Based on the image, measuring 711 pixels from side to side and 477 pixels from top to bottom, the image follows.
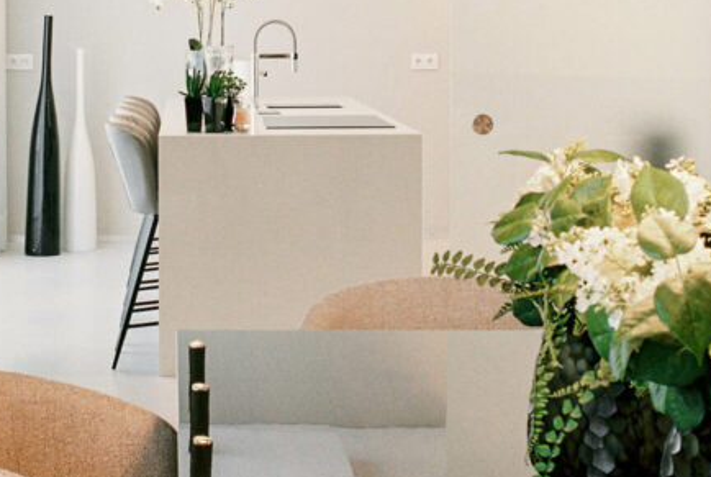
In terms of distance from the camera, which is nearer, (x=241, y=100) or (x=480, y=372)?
(x=480, y=372)

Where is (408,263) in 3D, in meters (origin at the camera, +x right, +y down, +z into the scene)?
(0.18, 0.08, 4.94)

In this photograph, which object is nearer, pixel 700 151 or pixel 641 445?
pixel 641 445

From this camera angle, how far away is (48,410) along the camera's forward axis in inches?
89.9

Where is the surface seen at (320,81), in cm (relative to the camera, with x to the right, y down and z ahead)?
(-22, -97, 855)

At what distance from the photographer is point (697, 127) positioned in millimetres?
4259

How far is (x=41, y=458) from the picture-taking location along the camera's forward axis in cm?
226

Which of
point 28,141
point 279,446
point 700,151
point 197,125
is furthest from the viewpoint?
point 28,141

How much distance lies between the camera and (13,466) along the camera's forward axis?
7.38ft

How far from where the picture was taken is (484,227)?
428 cm

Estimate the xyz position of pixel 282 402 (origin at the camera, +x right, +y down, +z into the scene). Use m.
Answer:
(-0.11, 0.25, 2.13)

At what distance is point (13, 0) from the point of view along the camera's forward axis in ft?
27.0

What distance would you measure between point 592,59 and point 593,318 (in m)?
2.97

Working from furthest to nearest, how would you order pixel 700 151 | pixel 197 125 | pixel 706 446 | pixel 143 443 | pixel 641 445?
pixel 197 125, pixel 700 151, pixel 143 443, pixel 641 445, pixel 706 446

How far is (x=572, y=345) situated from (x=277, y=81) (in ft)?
23.2

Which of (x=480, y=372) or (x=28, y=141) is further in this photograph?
(x=28, y=141)

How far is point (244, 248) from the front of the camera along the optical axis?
4.91 meters

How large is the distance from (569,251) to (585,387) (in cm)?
18

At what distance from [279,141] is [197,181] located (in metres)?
0.32

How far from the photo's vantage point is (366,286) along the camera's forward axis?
9.90 feet

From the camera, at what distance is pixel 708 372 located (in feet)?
4.21

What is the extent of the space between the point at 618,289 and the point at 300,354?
119 centimetres

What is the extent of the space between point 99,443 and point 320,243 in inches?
105
